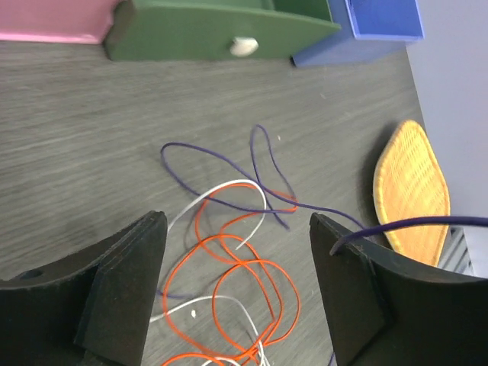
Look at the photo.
If the camera wanted to lean toward the blue box @ x=378, y=27, which way would it lean, left or right?
Options: left | right
=> right
Drag the green tray @ x=151, y=30 horizontally toward the nearest side edge of the frame. Which of its sides is at the back, left or right?
Options: left | right
=> right
